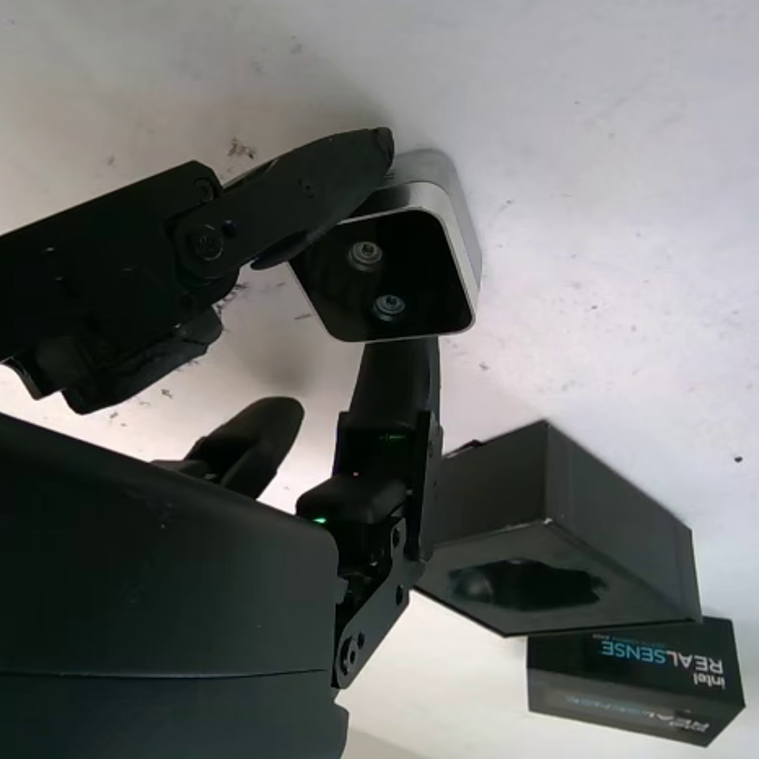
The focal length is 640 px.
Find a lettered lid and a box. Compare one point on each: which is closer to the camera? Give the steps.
Lettered lid: at (640, 680), depth ≈ 29.7 cm
Box: at (561, 531), depth ≈ 19.6 cm
Depths: 19.6 < 29.7
Closer: box
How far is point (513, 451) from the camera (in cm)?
21.8
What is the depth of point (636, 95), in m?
0.127
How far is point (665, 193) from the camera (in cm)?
14.1
